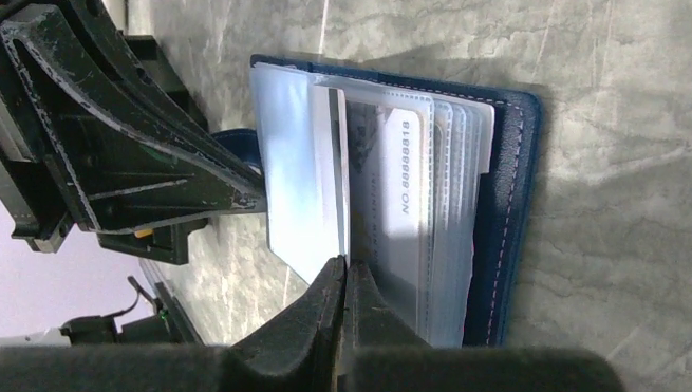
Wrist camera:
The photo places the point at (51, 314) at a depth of 80.2 cm.
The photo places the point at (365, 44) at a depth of 15.4 cm.
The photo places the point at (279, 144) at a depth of 20.8 cm.
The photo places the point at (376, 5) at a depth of 14.5 cm.
